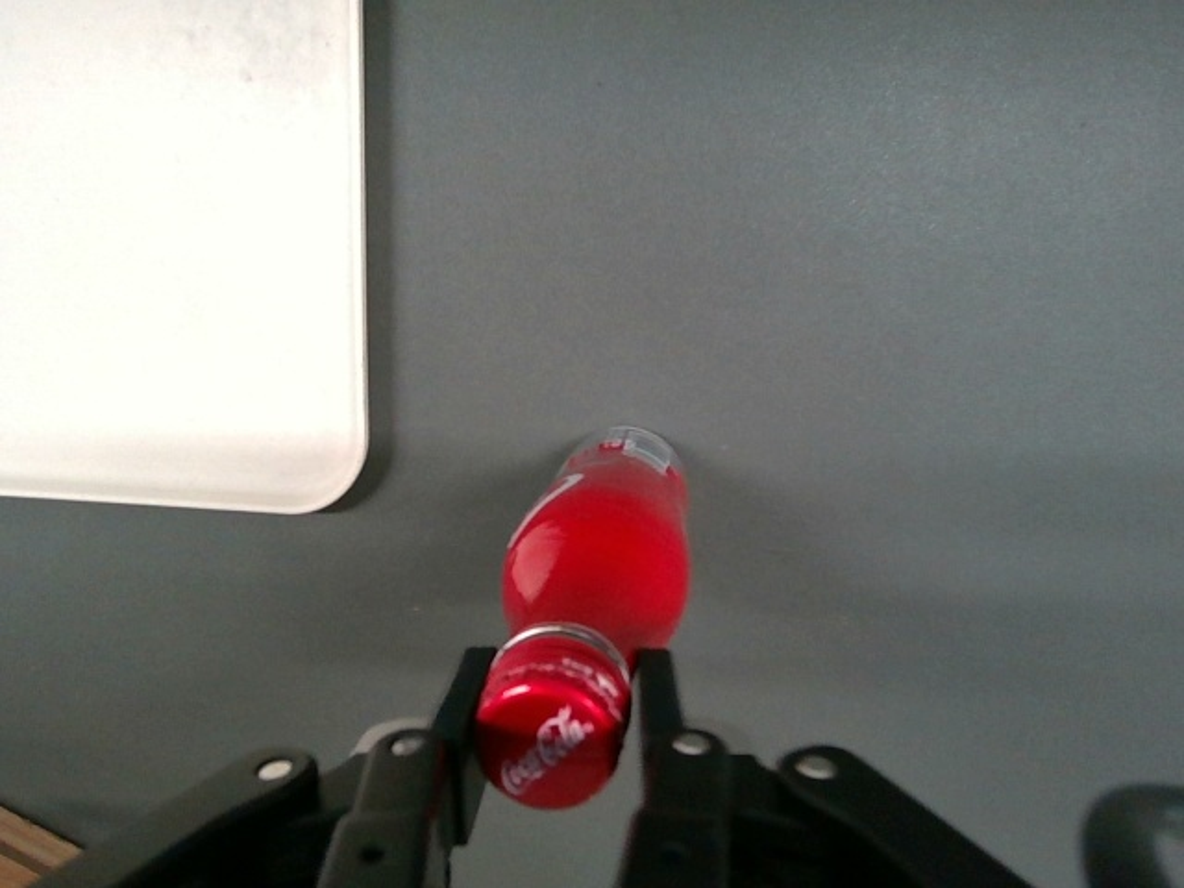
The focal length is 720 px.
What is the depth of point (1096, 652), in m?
0.304
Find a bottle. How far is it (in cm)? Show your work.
Location: (598, 559)
Opposite edges: (504, 603), (672, 633)
Apparent size = sqrt((672 - 504)^2 + (633 - 603)^2) = 171 px
Real size: about 4.2 cm
Distance = focal length * real size / apparent size = 720 * 4.2 / 171 = 17.7 cm
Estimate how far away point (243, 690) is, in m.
0.326
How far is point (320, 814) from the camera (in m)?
0.100
